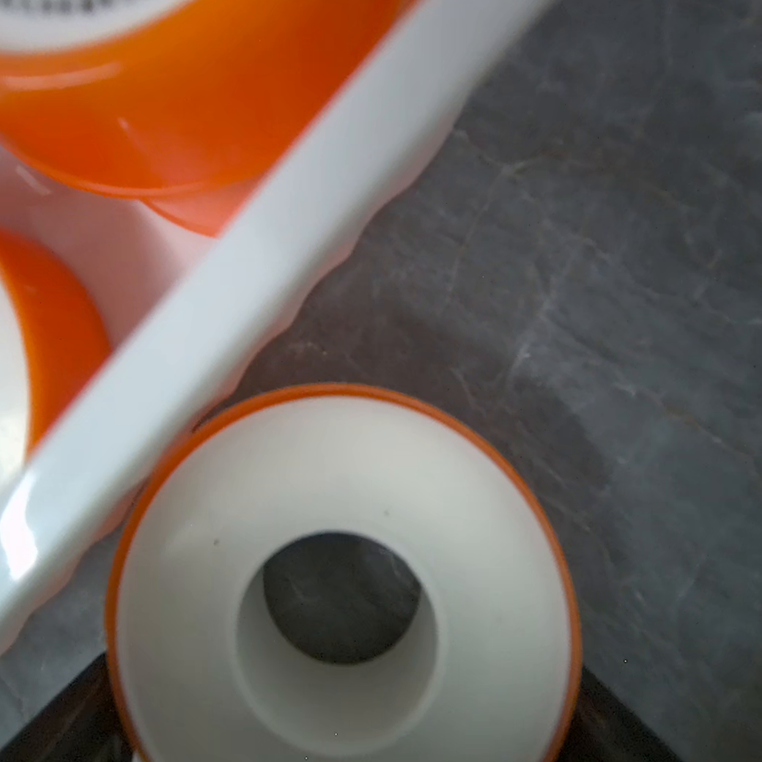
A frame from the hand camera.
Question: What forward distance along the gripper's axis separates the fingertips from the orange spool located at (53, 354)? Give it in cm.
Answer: 1.1

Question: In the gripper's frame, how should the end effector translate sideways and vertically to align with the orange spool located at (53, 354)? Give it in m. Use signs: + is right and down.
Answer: -0.046, -0.058

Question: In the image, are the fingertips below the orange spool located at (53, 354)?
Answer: yes

